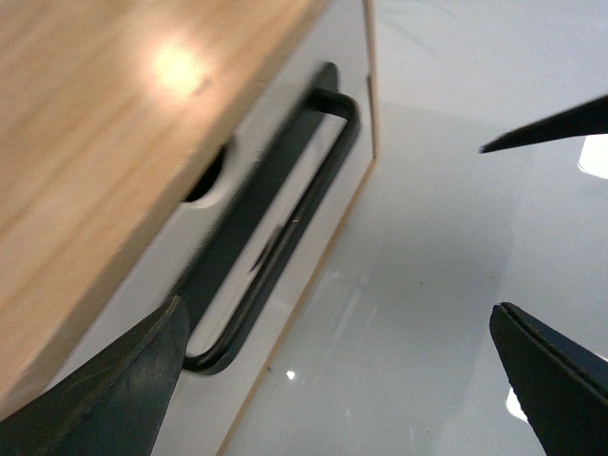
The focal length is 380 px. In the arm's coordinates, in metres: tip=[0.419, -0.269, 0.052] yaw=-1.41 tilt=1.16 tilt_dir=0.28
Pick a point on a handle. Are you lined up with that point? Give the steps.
Handle: pixel (328, 102)
Spot straight below the gripper: (385, 436)
Gap right in the picture ≈ -0.005 m
Gap up in the picture ≈ 0.145 m
Picture right, in the arm's axes = (cos(yaw), sin(yaw)) = (cos(-1.41), sin(-1.41)) = (0.160, -0.987)
Picture up, in the arm's axes = (-sin(yaw), cos(yaw)) = (0.987, 0.160)
Move = gap right × picture right + gap up × picture up = -0.005 × (0.160, -0.987) + 0.145 × (0.987, 0.160) = (0.142, 0.028) m
Target = tip + move = (0.419, -0.269) + (0.142, 0.028) = (0.561, -0.241) m
Length of the move = √(0.142² + 0.028²) = 0.145 m
Lined up (within 0.02 m)? 0.145 ≥ 0.02, so no
